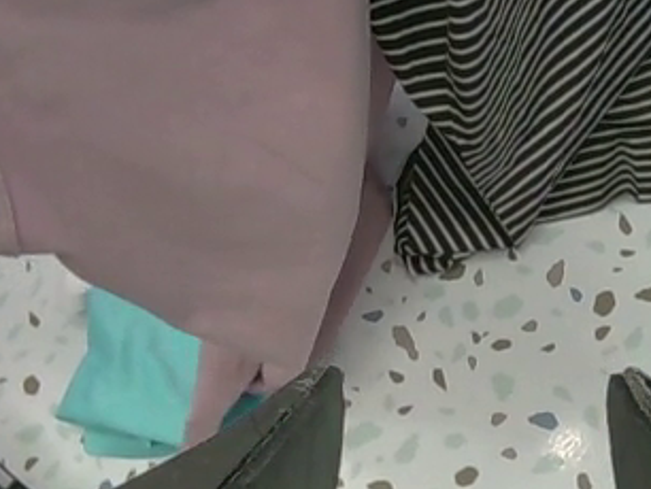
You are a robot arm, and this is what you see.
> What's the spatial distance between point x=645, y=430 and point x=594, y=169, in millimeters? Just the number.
483
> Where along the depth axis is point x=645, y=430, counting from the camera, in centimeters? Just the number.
10.7
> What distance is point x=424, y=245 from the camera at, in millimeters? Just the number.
595
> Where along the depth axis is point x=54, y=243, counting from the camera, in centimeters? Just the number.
37.4
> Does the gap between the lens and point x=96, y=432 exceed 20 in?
Yes.
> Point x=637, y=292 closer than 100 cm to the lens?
Yes.
